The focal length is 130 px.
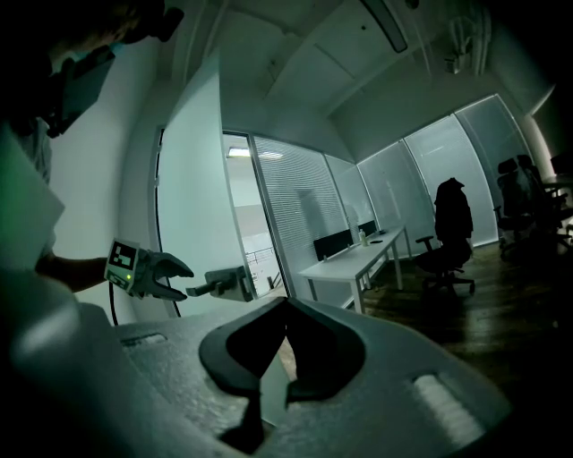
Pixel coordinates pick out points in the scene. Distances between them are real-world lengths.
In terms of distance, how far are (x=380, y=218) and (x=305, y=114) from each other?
252.9cm

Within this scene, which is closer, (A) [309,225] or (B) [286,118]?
(A) [309,225]

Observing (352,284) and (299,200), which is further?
(299,200)

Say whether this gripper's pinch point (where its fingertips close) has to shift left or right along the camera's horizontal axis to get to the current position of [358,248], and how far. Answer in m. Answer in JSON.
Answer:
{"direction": "right", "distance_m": 0.856}

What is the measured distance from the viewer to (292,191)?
1.441m

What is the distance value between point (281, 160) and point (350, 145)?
6.979 feet

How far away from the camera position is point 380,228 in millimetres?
2464

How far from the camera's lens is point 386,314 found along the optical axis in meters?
1.108

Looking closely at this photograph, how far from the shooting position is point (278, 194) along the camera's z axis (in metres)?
1.333

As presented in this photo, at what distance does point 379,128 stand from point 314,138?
1.467 metres

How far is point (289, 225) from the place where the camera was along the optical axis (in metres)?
1.320

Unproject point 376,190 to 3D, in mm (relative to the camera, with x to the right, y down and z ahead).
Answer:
(1827, -801, 2406)

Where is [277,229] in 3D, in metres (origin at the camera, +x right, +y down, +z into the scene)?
(-0.095, 0.004, 1.226)

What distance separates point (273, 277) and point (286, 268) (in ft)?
9.069

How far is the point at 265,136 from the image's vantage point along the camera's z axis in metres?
1.395

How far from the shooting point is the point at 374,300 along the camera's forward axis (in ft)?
4.762

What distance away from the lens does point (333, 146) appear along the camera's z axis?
224.8 centimetres

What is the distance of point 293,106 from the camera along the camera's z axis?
1894 millimetres

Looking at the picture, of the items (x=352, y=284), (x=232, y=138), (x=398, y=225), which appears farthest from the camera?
(x=398, y=225)

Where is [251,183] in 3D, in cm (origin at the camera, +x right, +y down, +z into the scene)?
(-97.4, -121.5, 343.0)

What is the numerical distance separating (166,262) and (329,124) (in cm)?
345.9

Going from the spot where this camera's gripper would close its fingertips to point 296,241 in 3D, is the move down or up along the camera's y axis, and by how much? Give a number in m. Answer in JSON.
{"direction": "down", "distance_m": 0.077}

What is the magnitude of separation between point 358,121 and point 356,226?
2368mm

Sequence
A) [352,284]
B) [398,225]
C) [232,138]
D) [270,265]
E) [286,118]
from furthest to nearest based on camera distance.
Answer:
[270,265]
[398,225]
[286,118]
[232,138]
[352,284]

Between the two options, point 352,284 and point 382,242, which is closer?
point 352,284

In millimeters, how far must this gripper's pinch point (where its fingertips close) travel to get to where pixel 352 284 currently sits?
879

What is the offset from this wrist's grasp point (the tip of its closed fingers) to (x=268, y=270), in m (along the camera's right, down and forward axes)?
(-0.537, 1.123, 3.561)
